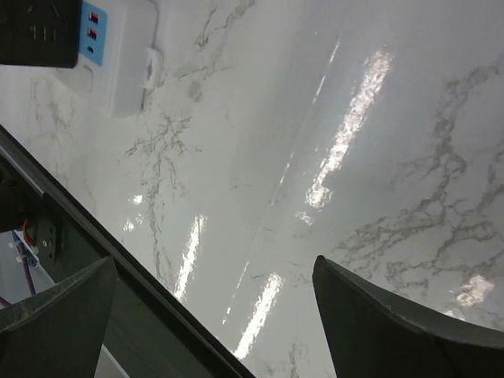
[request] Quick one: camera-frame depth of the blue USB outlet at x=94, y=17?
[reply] 23.4cm.
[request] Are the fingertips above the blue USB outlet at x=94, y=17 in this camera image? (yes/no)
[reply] No.
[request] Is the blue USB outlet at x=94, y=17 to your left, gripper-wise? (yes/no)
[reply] Yes.
